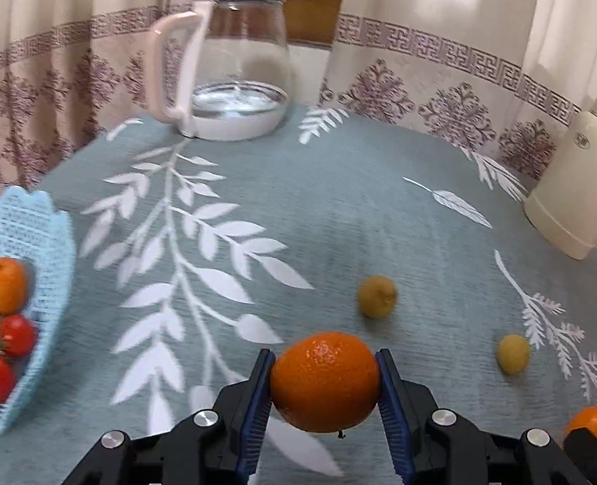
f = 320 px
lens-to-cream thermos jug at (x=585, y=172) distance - 26 centimetres
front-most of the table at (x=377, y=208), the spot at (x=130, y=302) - the spot at (x=130, y=302)
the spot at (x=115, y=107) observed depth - 53 centimetres
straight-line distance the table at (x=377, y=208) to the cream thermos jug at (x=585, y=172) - 28 centimetres
